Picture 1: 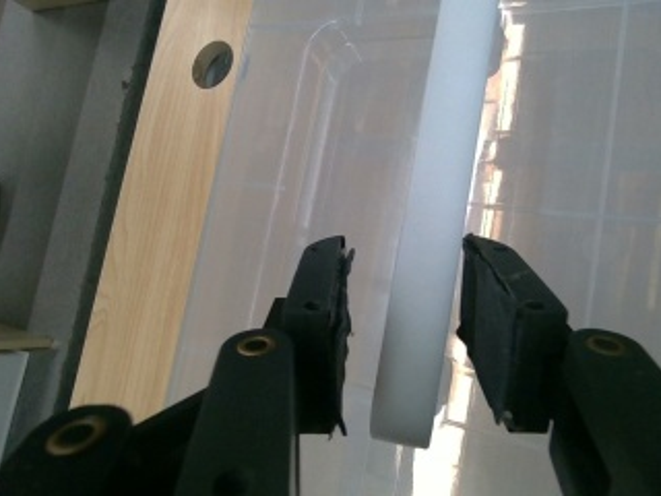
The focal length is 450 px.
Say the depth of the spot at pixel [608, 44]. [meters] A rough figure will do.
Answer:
0.28 m
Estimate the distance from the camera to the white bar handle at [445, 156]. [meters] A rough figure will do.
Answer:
0.08 m
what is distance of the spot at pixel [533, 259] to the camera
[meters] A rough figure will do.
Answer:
0.28 m
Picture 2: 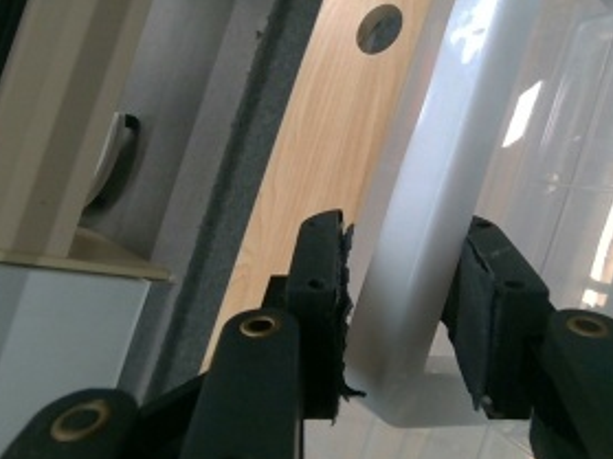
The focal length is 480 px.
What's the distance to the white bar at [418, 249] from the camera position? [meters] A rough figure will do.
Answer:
0.09 m
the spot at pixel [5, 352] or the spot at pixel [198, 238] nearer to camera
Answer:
the spot at pixel [5, 352]
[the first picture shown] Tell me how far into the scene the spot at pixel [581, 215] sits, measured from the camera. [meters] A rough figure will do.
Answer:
0.27 m
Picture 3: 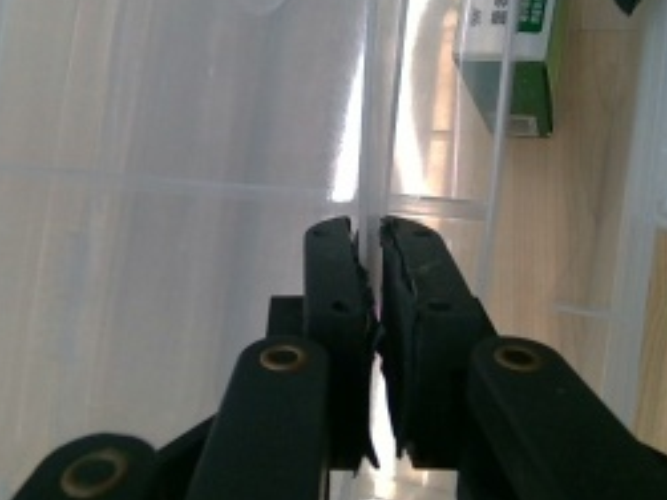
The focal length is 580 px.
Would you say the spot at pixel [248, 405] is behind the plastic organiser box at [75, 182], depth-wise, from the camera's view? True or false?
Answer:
false
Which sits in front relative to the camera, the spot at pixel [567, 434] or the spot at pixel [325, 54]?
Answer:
the spot at pixel [567, 434]
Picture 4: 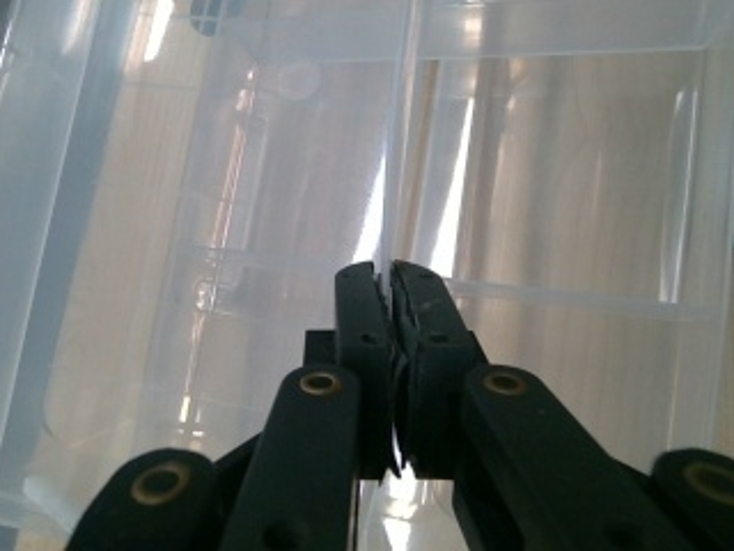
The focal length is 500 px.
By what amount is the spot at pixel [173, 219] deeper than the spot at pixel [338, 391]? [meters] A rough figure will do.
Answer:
0.28 m
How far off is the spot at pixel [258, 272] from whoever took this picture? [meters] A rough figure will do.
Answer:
0.32 m
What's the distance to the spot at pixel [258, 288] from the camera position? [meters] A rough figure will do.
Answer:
0.32 m
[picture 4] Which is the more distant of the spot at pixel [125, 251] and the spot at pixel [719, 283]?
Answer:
the spot at pixel [125, 251]
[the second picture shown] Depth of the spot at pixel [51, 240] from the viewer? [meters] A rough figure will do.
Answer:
1.30 m
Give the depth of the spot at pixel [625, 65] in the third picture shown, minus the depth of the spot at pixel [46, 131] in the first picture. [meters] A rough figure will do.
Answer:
-1.33 m
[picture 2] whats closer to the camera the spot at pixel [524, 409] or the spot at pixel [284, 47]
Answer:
the spot at pixel [524, 409]
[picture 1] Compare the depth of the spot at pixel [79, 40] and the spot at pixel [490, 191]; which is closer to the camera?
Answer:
the spot at pixel [490, 191]
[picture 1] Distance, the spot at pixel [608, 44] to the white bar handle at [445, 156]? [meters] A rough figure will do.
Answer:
0.29 m
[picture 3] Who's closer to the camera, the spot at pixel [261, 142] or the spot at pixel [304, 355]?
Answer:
the spot at pixel [304, 355]
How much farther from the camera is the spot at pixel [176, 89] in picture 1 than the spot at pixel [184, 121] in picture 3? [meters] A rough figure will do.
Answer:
0.26 m
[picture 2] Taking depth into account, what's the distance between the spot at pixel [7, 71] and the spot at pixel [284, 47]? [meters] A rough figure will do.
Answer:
0.70 m
